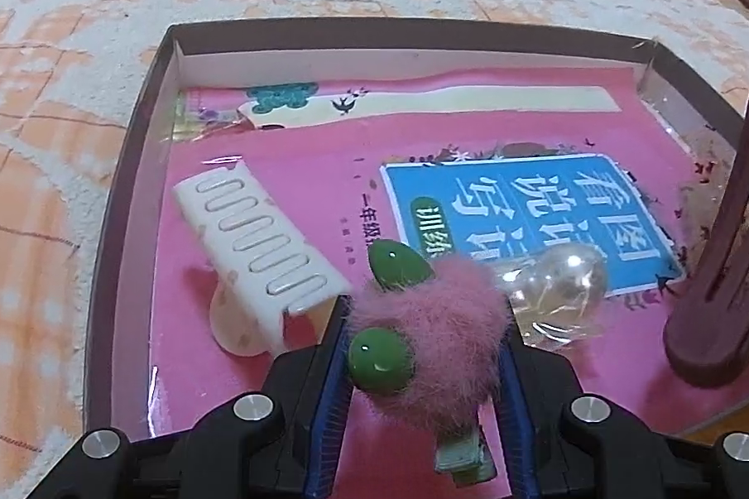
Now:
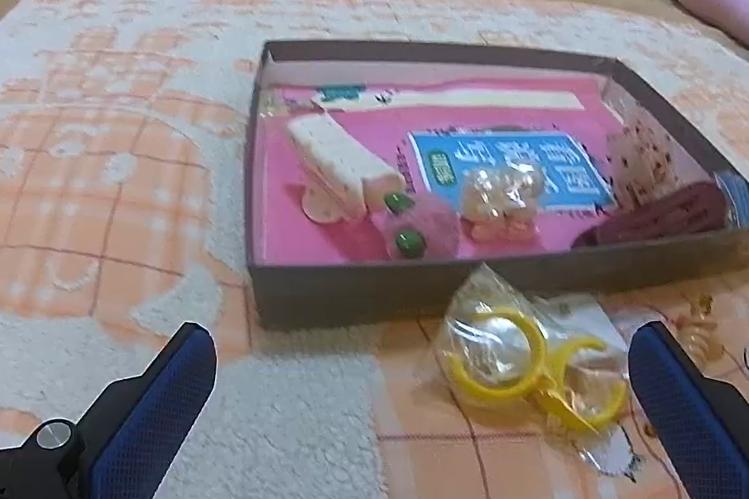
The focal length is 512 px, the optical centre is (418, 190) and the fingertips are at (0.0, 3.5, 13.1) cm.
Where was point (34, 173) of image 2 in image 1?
out of view
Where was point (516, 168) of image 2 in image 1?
[554, 239]
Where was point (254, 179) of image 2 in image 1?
[121, 276]
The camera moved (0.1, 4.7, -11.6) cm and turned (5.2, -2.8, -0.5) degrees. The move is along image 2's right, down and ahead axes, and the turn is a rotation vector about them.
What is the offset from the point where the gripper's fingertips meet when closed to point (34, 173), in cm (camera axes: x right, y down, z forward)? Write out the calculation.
Same point in image 1: out of view, so can't triangulate
Depth by eye ≈ 24.9 cm
Right of the camera ≈ -23.7 cm
Down from the camera ≈ -1.0 cm
From the fingertips = (right, down, depth) - fingertips = (-23.7, -1.0, 24.9) - (0.0, 3.5, 13.1) = (-23.7, -4.5, 11.8) cm
Would the fingertips close on that exact spot? no
